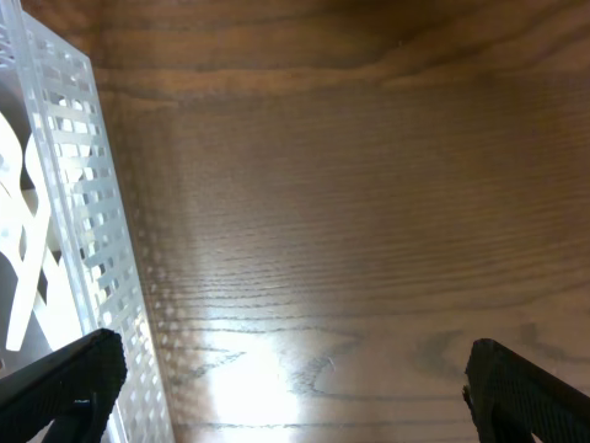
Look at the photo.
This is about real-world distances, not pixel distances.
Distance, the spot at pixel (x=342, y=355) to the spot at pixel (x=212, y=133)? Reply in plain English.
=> Best guess: 18.6 cm.
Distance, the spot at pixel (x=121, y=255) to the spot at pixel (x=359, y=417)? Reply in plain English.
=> Best guess: 21.5 cm.
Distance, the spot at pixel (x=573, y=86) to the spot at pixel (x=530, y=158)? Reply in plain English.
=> Best guess: 5.5 cm.
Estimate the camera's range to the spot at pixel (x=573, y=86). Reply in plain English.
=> Approximately 27.1 cm.
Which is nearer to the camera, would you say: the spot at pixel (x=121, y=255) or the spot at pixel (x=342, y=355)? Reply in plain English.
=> Pretty sure it's the spot at pixel (x=121, y=255).
